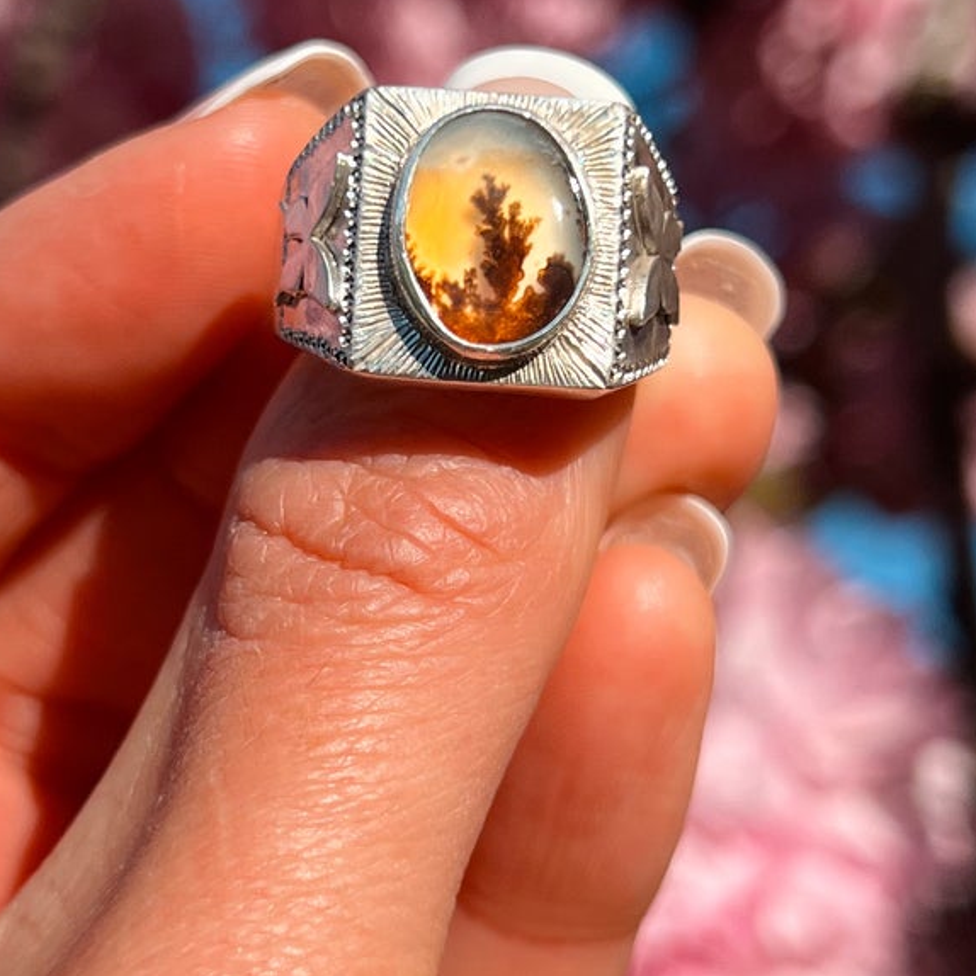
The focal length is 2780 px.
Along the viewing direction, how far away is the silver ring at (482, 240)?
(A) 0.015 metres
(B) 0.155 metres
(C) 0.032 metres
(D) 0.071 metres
(B) 0.155 metres
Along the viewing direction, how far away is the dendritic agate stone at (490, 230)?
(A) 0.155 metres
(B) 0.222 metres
(A) 0.155 metres
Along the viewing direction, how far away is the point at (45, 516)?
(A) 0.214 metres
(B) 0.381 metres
(A) 0.214 metres
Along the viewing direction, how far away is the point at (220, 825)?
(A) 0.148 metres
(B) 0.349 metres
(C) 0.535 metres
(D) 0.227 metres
(A) 0.148 metres
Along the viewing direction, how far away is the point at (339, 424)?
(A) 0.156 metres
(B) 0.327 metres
(A) 0.156 metres
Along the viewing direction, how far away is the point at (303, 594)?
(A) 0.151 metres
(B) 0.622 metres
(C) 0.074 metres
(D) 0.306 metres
(A) 0.151 metres
